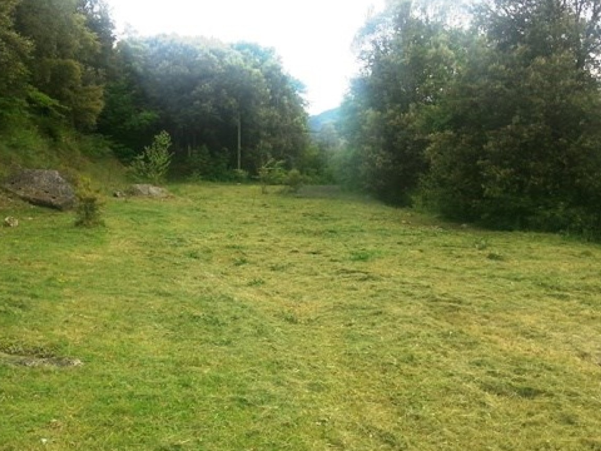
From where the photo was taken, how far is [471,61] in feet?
52.5

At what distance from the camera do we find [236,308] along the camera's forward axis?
23.4 feet

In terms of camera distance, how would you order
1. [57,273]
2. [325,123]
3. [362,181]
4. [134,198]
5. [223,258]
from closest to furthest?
[57,273] → [223,258] → [134,198] → [362,181] → [325,123]

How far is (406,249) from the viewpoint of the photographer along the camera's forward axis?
38.3 ft

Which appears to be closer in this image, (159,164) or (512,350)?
(512,350)

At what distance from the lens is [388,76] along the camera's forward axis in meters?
25.2

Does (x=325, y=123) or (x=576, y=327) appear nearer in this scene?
(x=576, y=327)

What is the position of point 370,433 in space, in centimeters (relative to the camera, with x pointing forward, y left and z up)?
(420, -50, -149)

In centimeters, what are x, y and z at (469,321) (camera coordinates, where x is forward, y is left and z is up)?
(703, -200, -114)

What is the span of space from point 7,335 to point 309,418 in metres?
3.06

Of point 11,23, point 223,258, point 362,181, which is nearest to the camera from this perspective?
point 223,258

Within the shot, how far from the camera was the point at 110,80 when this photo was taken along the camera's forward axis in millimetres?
32809

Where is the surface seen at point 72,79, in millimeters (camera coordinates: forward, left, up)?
(22477, 8856, 5671)

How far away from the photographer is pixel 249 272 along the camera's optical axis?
938 centimetres

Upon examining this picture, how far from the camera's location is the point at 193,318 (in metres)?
6.57

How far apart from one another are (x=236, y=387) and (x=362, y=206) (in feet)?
54.1

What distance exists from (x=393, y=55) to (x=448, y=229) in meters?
12.6

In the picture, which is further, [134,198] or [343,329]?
[134,198]

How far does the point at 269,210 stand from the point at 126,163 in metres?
14.8

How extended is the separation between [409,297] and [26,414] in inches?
205

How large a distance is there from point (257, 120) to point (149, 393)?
30.5 meters

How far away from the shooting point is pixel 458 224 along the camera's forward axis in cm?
1608

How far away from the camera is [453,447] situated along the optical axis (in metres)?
4.06
